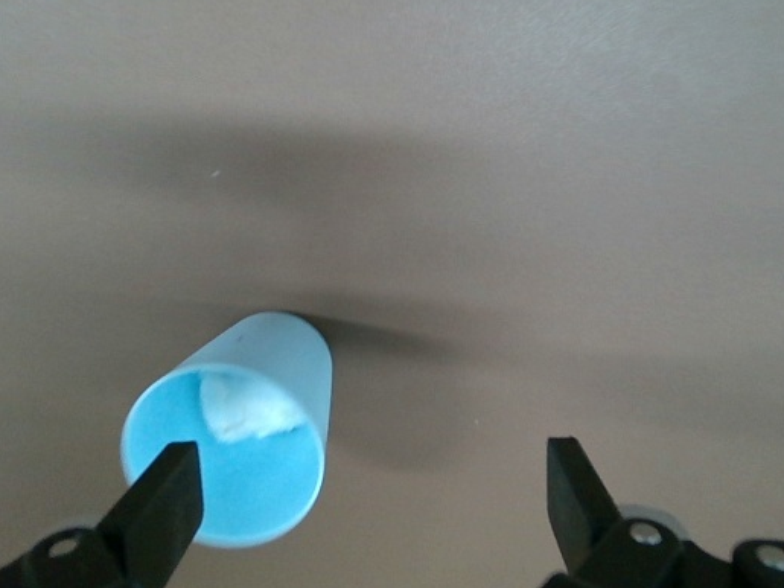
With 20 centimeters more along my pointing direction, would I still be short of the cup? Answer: No
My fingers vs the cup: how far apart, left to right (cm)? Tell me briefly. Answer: 6.7 centimeters left.
